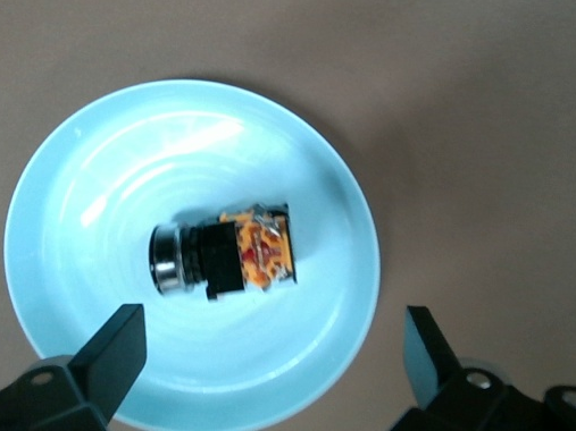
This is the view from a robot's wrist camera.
- The gripper needs to line up with the light blue plate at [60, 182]; what side-to-side move does that take? Spell it out.
- left one hundred ten millimetres
- As the gripper's camera sees it, which way, up or down, to aim at the light blue plate?
- up
- As viewed from the wrist camera, by how much is the orange switch above or below the gripper's line? Spell it out.
- up seventeen millimetres
- How much farther forward along the approach axis is the orange switch than the fingertips? Spell it out.
- forty millimetres
- How far in front of the end effector tip, along its axis, is the light blue plate? Spell it out.
- fifty-seven millimetres
